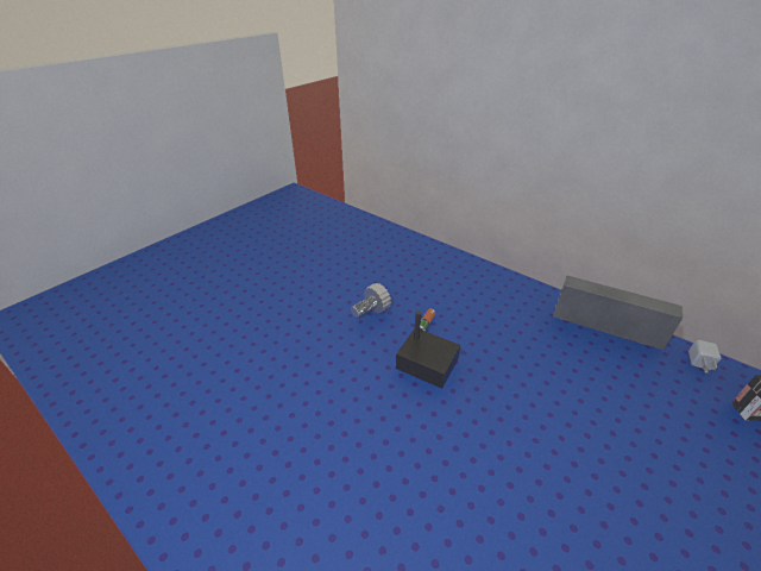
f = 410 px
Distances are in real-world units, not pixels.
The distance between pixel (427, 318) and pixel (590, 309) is 0.26m.
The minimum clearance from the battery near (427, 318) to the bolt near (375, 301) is 0.06m.
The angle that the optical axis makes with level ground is 38°.
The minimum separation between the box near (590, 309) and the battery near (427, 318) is 0.20m.
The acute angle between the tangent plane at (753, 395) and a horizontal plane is 90°.
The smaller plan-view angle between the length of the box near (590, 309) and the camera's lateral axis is 27°.
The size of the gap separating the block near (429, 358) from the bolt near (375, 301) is 0.07m.
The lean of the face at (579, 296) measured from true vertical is 1°.
